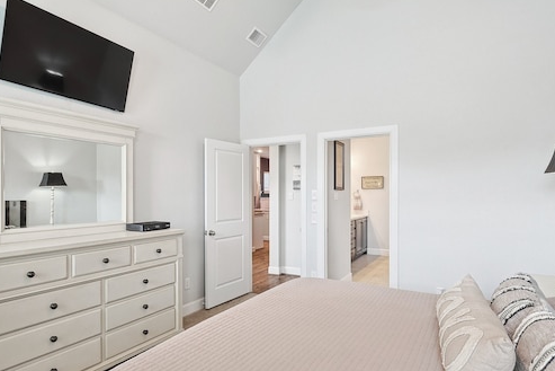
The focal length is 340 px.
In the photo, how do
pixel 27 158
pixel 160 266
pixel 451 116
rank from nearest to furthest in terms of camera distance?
pixel 27 158
pixel 160 266
pixel 451 116

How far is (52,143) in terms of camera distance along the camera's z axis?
248 centimetres

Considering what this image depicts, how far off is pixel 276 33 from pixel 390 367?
405 cm

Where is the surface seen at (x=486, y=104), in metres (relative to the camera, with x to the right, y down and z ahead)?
(1.95, -0.75, 3.23)

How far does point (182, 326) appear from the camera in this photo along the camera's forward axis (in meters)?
3.13

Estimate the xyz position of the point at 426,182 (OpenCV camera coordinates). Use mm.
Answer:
(1503, -30, 3462)

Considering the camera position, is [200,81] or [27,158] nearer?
[27,158]

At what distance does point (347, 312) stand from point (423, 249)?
2.09 metres

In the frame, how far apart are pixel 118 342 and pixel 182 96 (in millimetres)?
2424

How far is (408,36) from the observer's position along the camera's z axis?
3605mm

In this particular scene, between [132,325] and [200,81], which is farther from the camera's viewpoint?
[200,81]

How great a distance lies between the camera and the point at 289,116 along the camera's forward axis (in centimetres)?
421

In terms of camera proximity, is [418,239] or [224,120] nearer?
[418,239]

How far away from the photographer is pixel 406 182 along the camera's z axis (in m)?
3.54

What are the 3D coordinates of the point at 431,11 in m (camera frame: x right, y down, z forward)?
(1.55, -1.74, 3.50)

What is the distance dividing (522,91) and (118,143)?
11.8ft

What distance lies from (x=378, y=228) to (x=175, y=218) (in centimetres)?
497

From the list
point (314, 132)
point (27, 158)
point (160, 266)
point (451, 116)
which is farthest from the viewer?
point (314, 132)

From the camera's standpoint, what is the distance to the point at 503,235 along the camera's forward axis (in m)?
3.14

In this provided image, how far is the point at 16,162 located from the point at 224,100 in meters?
2.44

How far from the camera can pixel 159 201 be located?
11.0 ft

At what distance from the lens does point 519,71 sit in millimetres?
3118

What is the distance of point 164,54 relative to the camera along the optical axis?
11.3ft
